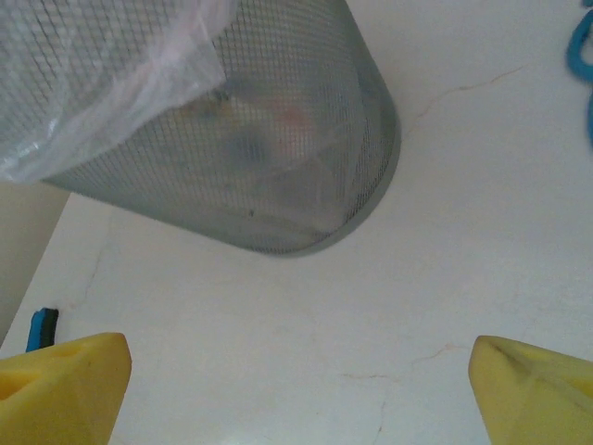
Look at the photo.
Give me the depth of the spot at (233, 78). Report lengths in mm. About 182 mm from the camera.
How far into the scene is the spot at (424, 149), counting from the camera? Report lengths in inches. That's 12.2 in.
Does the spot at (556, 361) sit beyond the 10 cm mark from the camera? No.
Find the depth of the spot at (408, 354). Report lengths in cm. Maybe 26.2 cm.
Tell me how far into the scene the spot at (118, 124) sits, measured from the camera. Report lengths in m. The spot at (118, 124) sits about 0.162 m away.
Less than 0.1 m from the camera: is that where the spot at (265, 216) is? No.
